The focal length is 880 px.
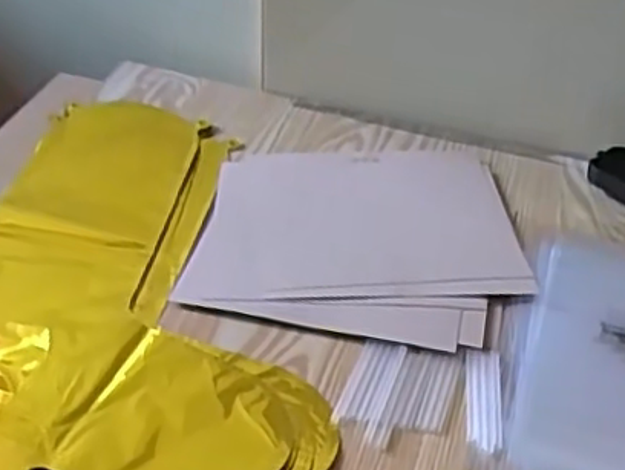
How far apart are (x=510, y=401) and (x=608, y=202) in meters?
0.265

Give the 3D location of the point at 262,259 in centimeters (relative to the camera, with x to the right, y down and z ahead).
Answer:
(-3.6, 1.8, 63.9)

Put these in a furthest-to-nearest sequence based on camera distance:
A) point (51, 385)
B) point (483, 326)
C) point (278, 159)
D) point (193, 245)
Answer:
1. point (278, 159)
2. point (193, 245)
3. point (483, 326)
4. point (51, 385)

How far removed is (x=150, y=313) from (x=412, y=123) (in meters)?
0.328

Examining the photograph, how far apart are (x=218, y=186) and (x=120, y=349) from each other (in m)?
0.192

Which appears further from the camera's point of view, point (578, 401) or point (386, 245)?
point (386, 245)

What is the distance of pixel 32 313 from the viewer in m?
0.576

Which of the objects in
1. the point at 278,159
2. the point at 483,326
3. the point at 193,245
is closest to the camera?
the point at 483,326

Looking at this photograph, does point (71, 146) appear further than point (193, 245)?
Yes

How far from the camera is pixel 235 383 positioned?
534mm

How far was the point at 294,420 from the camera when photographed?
51.3 centimetres

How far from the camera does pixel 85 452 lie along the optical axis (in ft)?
1.595

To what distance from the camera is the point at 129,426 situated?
505 mm

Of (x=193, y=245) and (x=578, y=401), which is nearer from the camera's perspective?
(x=578, y=401)

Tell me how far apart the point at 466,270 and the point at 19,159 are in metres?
0.369

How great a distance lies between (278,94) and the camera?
83.1cm

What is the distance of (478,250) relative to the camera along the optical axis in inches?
25.78

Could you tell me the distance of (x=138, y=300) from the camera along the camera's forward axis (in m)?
0.595

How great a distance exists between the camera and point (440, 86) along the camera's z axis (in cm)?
78.5

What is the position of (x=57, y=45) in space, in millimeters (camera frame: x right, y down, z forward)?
(-292, -217, 1036)

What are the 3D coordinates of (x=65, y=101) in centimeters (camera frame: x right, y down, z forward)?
(-21.8, -11.7, 79.2)

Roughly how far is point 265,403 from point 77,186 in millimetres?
275

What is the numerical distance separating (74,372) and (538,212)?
0.379 metres
